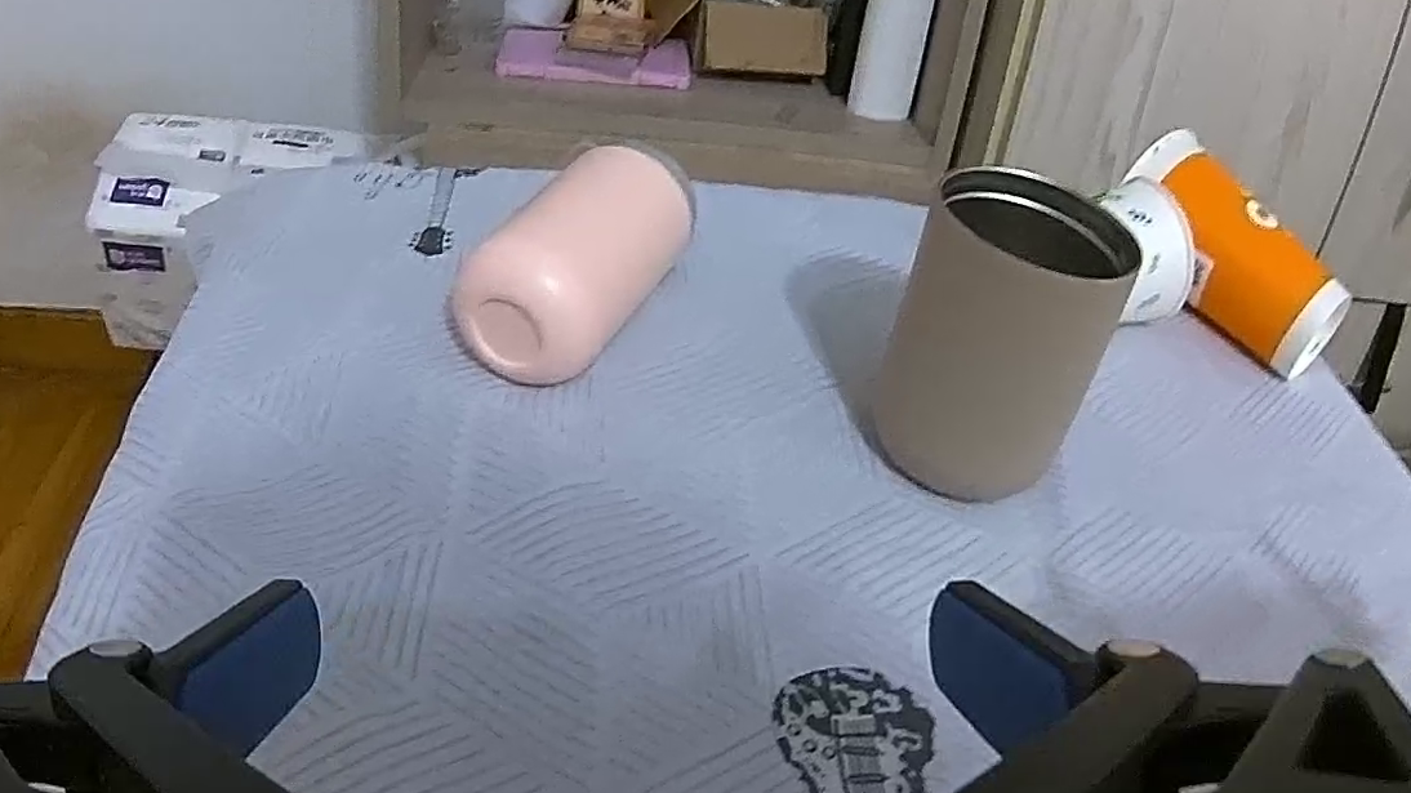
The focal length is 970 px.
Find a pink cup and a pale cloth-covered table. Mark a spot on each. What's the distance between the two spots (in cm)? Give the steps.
Pink cup: at (572, 266), depth ≈ 34.4 cm
Pale cloth-covered table: at (475, 551), depth ≈ 29.8 cm
Offset in the image plane ≈ 9.8 cm
Depth offset = 34.4 - 29.8 = 4.6 cm
Straight-line distance = √(offset in the image plane² + depth offset²) = √(9.8² + 4.6²) = 10.8 cm
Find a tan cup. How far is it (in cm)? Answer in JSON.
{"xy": [1004, 330], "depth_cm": 28.9}
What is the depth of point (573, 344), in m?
0.348
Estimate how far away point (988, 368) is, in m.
0.299
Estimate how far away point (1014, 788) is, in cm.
6.6
